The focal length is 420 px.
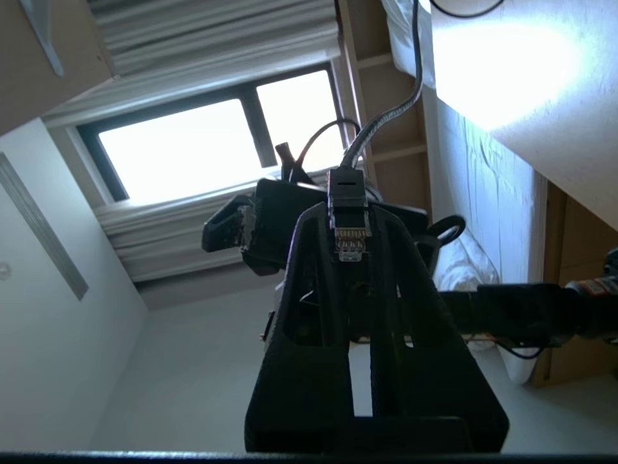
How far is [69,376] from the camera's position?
2520 mm

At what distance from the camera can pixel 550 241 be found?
1.337 meters

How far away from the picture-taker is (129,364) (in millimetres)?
3057

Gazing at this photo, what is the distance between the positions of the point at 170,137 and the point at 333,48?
132.1cm

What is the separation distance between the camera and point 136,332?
3287 millimetres

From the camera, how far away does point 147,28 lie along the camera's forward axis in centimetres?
245.1

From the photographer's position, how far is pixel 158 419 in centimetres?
260.2

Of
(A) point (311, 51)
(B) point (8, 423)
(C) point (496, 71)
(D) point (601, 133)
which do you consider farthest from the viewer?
(A) point (311, 51)

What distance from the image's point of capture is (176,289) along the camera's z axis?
3.496 metres

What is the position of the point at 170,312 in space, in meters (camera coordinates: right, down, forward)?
(-1.162, 0.668, 3.461)

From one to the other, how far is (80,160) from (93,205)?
14.17 inches

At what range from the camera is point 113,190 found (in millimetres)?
3203

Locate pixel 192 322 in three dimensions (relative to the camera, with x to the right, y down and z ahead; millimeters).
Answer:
(-933, 718, 3296)

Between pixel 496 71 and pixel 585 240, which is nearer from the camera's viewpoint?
pixel 496 71

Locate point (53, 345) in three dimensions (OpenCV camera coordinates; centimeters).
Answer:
(-151.6, 66.9, 244.6)

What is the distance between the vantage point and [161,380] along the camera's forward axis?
2861mm

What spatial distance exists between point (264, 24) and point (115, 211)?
5.651ft

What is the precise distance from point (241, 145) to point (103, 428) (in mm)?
2090

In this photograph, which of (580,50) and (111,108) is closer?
(580,50)

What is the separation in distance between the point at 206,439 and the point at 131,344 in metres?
1.149

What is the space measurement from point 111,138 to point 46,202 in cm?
66.5

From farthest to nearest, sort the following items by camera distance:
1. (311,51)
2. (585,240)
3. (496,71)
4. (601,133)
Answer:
(311,51) → (585,240) → (496,71) → (601,133)

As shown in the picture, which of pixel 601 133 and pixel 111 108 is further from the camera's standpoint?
pixel 111 108
